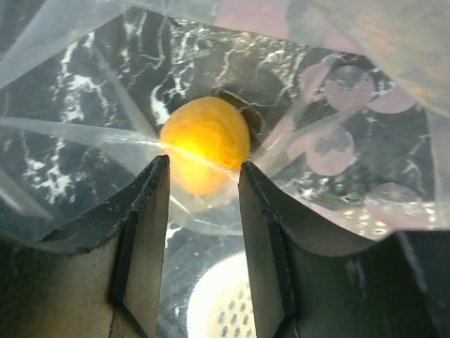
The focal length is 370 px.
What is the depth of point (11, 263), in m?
0.04
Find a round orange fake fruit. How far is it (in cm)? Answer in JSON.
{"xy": [206, 128], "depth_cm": 22.6}
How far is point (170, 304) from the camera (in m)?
0.35
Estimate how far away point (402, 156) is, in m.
0.23
